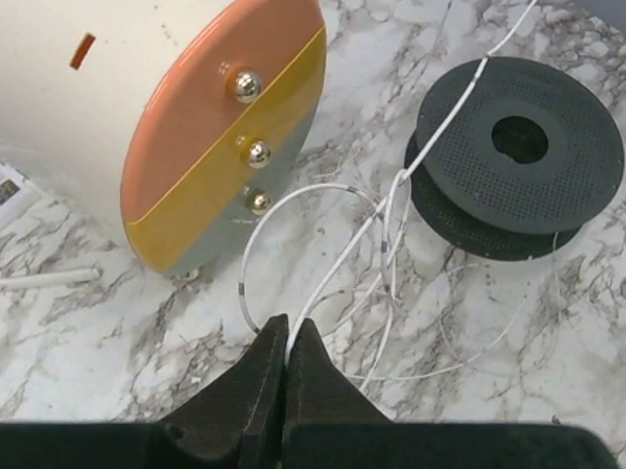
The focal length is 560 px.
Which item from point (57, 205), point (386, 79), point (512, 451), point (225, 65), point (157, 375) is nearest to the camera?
point (512, 451)

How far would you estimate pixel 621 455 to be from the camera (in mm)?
470

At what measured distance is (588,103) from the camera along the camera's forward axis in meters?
0.551

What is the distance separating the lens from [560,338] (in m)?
0.515

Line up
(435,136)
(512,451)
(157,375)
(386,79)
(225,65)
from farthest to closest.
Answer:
(386,79), (435,136), (157,375), (225,65), (512,451)

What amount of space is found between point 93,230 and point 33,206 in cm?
6.9

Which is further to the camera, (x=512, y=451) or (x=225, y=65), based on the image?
(x=225, y=65)

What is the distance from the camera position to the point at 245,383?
9.5cm

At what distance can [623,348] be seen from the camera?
0.513 metres

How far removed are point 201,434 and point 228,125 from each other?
332mm

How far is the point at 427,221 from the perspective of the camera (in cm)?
56.2

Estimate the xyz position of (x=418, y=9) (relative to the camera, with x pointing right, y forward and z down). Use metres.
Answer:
(0.130, 0.691, -0.277)

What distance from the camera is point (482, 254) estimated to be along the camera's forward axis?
21.42 inches

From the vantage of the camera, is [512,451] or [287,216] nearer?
[512,451]

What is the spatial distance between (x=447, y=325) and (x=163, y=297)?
0.268 metres

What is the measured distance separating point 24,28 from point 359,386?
1.214 feet

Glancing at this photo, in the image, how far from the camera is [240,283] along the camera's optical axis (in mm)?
517

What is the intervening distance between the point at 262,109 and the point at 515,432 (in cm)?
40.0

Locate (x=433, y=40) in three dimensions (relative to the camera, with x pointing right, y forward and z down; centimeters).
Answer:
(14.3, 67.0, -23.2)

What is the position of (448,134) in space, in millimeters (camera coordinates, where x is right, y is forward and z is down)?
(128, 528, -94)

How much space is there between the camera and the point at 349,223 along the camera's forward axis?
559 mm

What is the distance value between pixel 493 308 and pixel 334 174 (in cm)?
21.0

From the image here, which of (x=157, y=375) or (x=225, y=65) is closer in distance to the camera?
(x=225, y=65)
